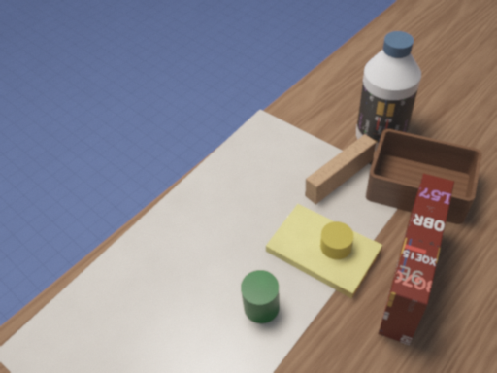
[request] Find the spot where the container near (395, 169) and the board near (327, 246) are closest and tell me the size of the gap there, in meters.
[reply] About 0.053m
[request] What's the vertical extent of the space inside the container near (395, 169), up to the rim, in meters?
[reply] About 0.039m
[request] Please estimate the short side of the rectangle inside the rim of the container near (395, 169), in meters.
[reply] About 0.069m
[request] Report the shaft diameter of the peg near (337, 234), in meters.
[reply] About 0.033m
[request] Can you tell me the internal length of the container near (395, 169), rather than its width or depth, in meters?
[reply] About 0.102m
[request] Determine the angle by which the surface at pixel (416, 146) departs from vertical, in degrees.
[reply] About 0°
